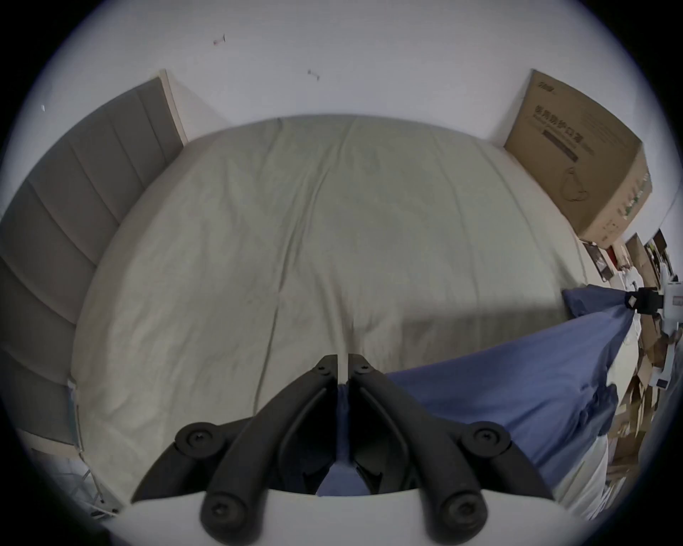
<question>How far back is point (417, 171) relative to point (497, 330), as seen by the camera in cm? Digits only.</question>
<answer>17.7</answer>
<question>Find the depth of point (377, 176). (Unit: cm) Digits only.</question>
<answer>37.3</answer>
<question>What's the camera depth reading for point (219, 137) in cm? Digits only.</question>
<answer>54.5</answer>
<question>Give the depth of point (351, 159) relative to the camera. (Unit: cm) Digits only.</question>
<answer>40.5</answer>
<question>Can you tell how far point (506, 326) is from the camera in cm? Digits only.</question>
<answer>21.8</answer>
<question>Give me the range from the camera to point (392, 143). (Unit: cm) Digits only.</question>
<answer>47.0</answer>
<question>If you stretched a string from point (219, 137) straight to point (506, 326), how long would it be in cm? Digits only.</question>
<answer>95.5</answer>
